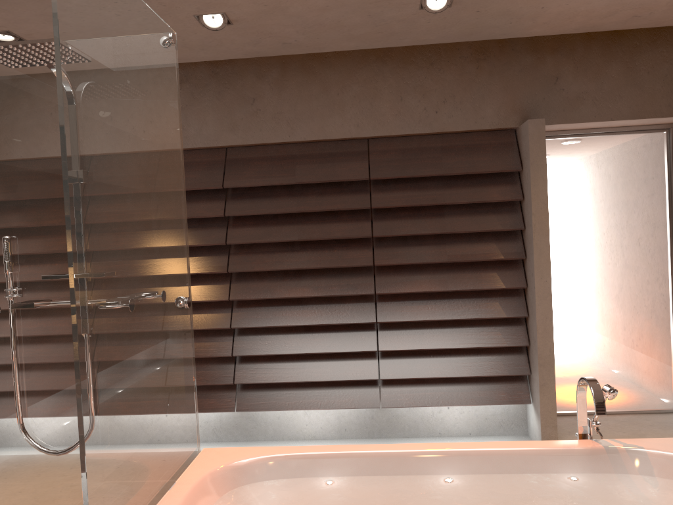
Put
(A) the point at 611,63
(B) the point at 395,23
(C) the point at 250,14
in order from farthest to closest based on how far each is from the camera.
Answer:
(A) the point at 611,63, (B) the point at 395,23, (C) the point at 250,14

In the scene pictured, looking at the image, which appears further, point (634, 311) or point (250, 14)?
point (634, 311)

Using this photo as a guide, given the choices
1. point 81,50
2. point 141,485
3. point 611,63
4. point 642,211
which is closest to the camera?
point 81,50

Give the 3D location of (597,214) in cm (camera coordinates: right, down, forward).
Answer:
(182, -27, 407)

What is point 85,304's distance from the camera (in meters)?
1.54

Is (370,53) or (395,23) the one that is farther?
(370,53)

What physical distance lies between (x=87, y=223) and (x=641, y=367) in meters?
3.86

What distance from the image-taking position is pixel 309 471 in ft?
7.44

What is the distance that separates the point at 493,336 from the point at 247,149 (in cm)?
209

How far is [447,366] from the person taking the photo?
3.85m

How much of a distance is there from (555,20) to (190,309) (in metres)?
2.56

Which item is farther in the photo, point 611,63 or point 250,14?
point 611,63

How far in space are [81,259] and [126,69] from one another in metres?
0.69

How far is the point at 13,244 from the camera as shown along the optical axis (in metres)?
2.43

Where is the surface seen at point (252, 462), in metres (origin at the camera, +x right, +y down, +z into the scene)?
(-0.33, 0.82, 2.27)

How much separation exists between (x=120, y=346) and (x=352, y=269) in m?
2.33

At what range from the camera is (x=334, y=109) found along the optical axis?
390 centimetres

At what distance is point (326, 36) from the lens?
336cm

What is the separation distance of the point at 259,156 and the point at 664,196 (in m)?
2.80

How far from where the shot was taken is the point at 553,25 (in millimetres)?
3369

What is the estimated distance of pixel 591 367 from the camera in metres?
4.10

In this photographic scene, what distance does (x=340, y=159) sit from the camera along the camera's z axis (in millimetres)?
3913

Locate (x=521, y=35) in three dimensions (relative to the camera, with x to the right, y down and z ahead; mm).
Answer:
(1115, -1309, 3514)
